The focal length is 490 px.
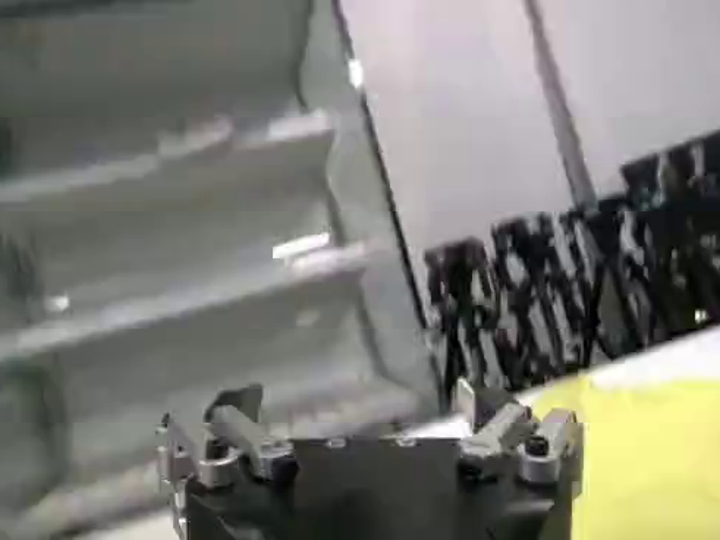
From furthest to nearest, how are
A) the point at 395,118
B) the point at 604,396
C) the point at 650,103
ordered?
the point at 650,103 → the point at 395,118 → the point at 604,396

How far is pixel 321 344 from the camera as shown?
130.4 centimetres

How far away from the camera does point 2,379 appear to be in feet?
3.29

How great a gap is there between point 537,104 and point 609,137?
0.34m

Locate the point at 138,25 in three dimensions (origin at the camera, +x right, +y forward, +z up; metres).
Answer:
(-0.553, 1.178, 0.609)

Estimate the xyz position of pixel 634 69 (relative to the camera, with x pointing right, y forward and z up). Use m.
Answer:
(1.133, 2.068, 0.828)

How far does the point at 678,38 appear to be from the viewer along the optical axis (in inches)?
83.57

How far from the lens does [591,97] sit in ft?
6.60

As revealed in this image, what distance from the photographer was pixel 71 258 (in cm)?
128.9

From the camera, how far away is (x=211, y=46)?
1.24 m

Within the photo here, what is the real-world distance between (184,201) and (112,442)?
0.63 m

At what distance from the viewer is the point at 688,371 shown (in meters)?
0.54

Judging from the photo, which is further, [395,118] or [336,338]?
[395,118]

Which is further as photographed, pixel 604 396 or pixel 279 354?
pixel 279 354

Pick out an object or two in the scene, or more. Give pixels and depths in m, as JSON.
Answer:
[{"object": "green cloth", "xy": [684, 455], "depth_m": 0.372}]

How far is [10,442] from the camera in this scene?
98.8 centimetres

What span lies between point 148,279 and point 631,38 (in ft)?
6.93

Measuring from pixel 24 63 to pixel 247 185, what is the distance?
60.9cm
